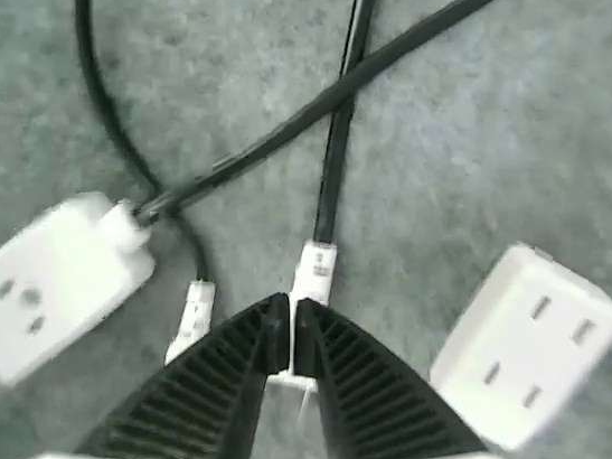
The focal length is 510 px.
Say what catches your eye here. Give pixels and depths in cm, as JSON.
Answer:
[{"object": "white multi-outlet cube", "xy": [528, 348], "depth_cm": 13.8}, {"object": "white outlet socket", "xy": [52, 279], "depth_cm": 14.1}, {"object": "white two-prong plug", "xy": [312, 268], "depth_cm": 15.8}]

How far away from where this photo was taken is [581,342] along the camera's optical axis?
13.6 cm

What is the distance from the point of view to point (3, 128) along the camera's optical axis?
0.523ft

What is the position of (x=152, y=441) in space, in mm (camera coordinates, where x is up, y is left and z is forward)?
(-34, 25, 83)

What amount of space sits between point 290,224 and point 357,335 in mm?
55

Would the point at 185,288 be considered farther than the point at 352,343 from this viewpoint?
Yes

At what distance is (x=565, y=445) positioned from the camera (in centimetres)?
16.4

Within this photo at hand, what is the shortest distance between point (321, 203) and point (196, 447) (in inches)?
3.52

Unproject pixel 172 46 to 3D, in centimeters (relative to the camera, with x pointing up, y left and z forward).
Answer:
(5.6, 4.1, 15.6)

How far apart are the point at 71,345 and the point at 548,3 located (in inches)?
7.18

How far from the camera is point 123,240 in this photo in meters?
0.143

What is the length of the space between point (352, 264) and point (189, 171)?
59mm

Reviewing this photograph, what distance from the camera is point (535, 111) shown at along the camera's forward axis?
0.510ft

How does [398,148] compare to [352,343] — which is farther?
[398,148]

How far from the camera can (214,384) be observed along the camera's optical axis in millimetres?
98

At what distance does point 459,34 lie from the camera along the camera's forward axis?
154 mm

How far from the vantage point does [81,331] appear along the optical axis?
0.476ft

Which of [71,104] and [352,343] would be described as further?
[71,104]
